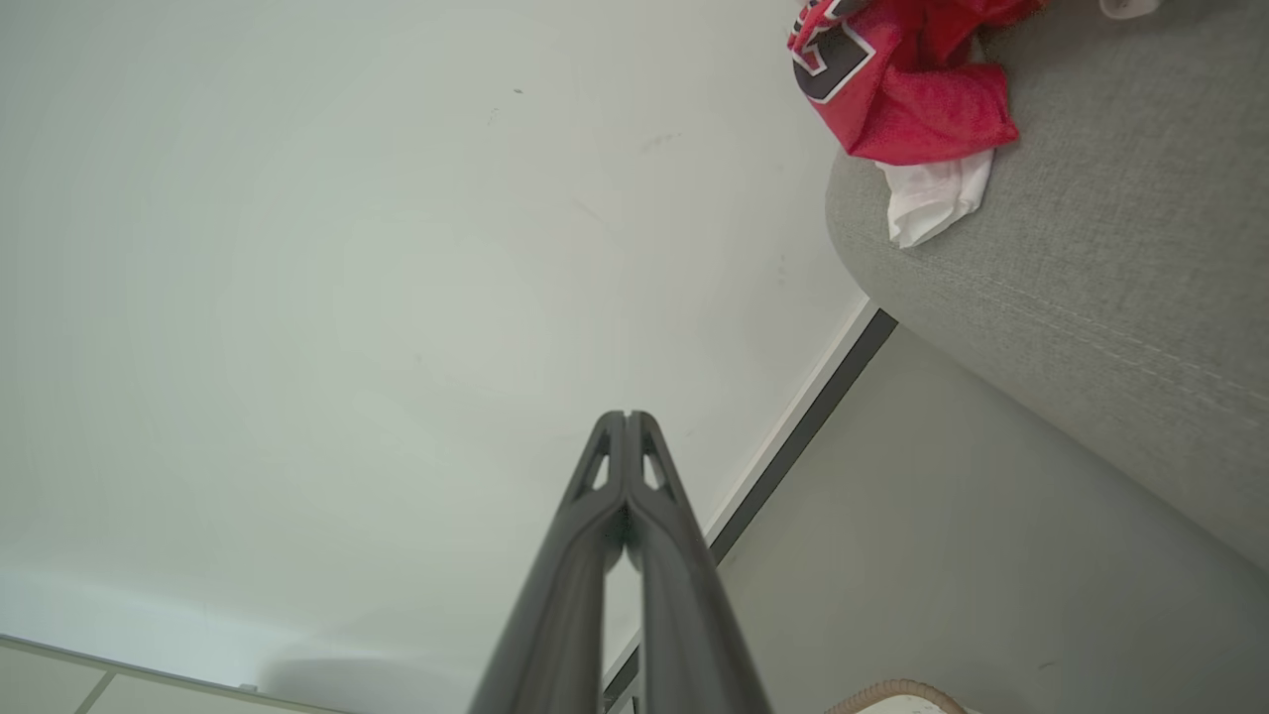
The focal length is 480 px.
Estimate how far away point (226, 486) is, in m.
0.74
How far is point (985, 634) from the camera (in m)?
0.46
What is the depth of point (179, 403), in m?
0.67
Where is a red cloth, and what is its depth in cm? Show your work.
Pixel: (909, 105)
Endpoints: (799, 82), (1005, 82)
Span in the image = 1005 - 799 = 206 px
Actual span ≈ 9.2 cm
Distance from the camera = focal length × actual span / span in the image = 480 × 9.2 / 206 = 21.4 cm
